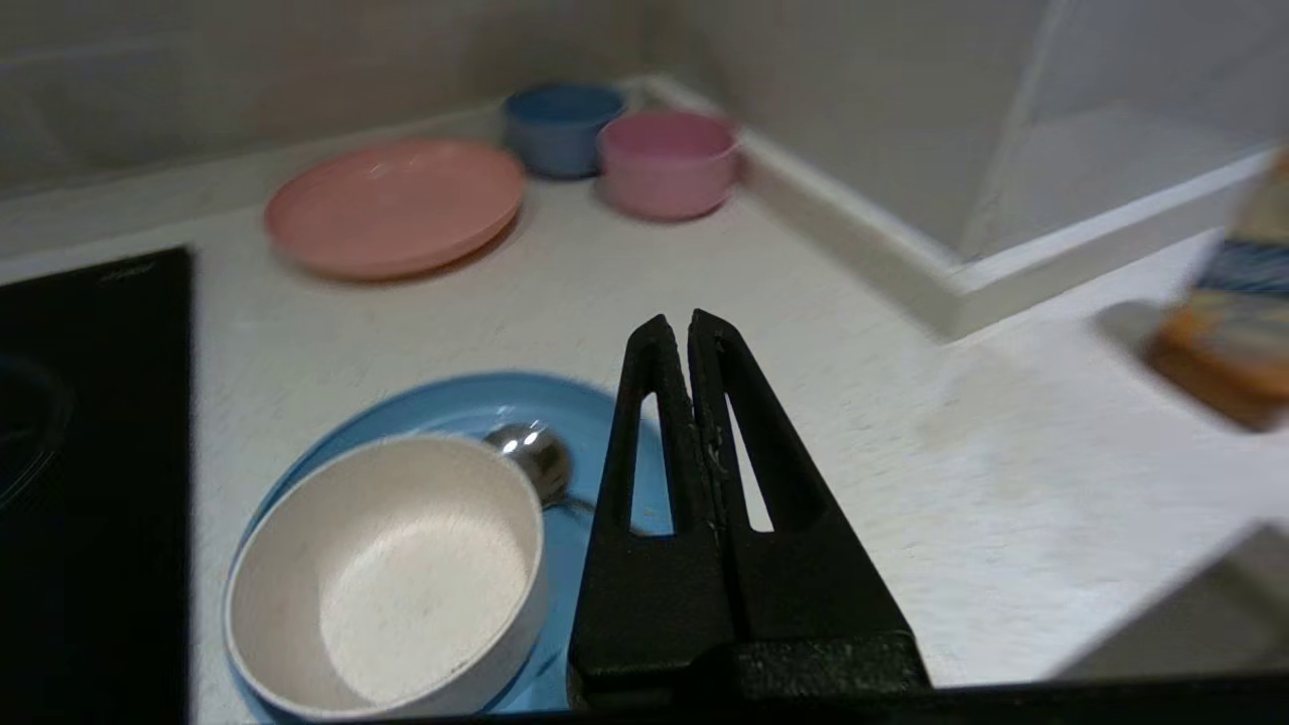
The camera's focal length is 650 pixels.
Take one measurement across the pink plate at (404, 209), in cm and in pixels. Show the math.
Real span ≈ 19.9 cm
Edges: (266, 229), (523, 192)
Apparent span = √((523 - 266)² + (229 - 192)²) = 260 px
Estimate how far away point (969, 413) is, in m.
0.40
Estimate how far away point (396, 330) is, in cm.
45.5
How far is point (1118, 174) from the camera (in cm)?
46.0
